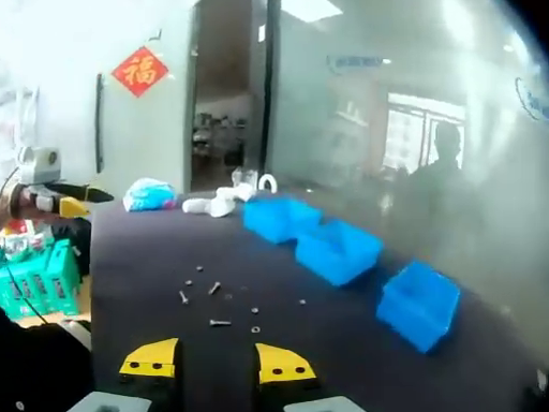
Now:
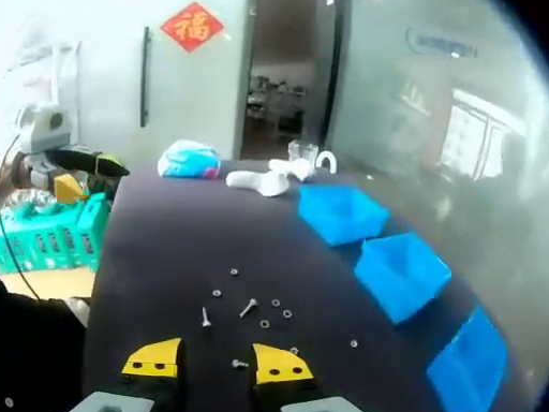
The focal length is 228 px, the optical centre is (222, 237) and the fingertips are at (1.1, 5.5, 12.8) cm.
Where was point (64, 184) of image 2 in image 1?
[71, 203]
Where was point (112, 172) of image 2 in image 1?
[99, 198]
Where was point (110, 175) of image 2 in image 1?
[97, 202]
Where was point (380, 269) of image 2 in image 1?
[318, 251]
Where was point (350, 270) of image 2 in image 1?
[292, 258]
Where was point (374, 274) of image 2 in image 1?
[313, 255]
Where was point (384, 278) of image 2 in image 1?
[322, 257]
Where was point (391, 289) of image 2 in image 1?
[330, 263]
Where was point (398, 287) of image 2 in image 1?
[336, 261]
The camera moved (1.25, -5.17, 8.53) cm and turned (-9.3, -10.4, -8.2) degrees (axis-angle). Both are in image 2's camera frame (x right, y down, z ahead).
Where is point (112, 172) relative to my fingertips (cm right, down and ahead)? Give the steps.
Match in image 1: (99, 198)
Lens distortion: too large to triangulate
Depth by eye ≈ 27.8 cm
Right of the camera ≈ -15.3 cm
Down from the camera ≈ -8.9 cm
Offset = (right, down, depth) − fingertips = (-15.3, -8.9, 27.8) − (1.1, 5.5, 12.8) = (-16.4, -14.4, 15.0) cm
Between the fingers? no
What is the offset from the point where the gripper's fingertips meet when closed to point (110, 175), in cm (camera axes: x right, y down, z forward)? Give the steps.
Match in image 1: (97, 202)
Lens distortion: too large to triangulate
Depth by eye ≈ 28.1 cm
Right of the camera ≈ -15.6 cm
Down from the camera ≈ -8.6 cm
Offset = (right, down, depth) − fingertips = (-15.6, -8.6, 28.1) − (1.1, 5.5, 12.8) = (-16.7, -14.1, 15.3) cm
Between the fingers? no
